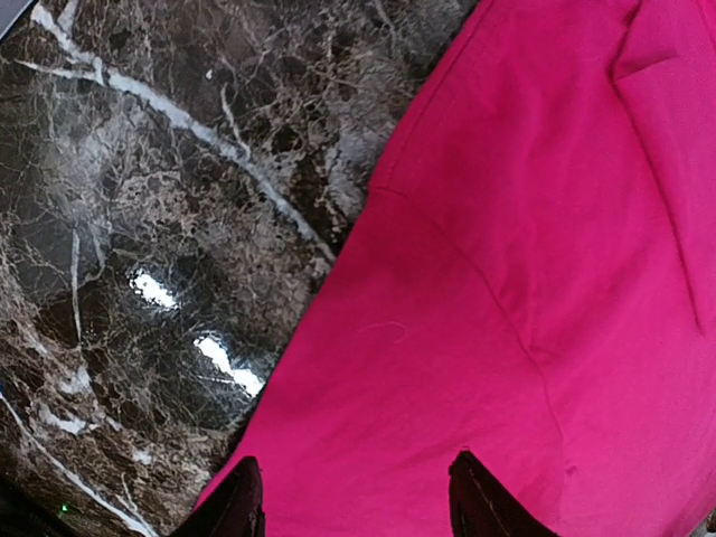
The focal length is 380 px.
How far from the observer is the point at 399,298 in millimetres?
137

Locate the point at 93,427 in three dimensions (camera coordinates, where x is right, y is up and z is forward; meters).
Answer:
(-0.110, -0.068, 0.131)

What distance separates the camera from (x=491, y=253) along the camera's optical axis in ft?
0.441

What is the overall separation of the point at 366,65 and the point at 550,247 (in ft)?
0.327

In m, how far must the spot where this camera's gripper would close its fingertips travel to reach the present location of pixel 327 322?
0.057

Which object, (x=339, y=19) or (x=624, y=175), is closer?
(x=339, y=19)

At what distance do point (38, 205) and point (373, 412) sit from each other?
0.505 feet

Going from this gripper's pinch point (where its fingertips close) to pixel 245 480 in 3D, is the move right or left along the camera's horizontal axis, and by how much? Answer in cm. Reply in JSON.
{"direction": "left", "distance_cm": 2.7}

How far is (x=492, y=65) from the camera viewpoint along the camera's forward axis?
12.0 centimetres

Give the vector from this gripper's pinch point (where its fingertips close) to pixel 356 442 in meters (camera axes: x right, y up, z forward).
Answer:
(0.001, -0.017, 0.056)

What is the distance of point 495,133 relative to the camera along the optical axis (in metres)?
0.125

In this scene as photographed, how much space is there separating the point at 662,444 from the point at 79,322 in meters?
0.364

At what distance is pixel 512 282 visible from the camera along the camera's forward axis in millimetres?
140

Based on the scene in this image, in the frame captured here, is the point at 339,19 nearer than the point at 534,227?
Yes

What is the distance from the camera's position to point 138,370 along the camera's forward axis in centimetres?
12.9

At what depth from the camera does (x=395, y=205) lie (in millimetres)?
128

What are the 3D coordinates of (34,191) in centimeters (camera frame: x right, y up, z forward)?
(-11.8, 2.9, 10.9)

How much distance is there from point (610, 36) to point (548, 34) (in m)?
0.039

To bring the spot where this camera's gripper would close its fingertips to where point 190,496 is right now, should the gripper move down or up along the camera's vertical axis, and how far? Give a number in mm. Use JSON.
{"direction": "down", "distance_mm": 50}

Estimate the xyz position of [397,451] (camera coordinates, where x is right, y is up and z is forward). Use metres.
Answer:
(0.021, -0.078, 0.152)

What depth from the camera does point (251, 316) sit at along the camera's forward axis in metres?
0.132

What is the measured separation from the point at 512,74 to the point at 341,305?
10.8 centimetres

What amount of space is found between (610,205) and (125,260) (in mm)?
197

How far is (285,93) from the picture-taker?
11.8cm
